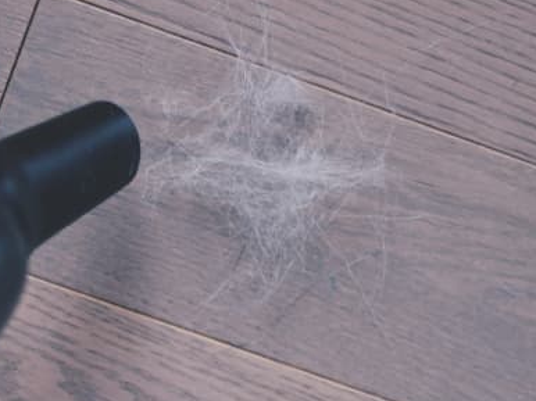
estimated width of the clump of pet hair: 78 millimeters
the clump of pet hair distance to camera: 541 millimeters
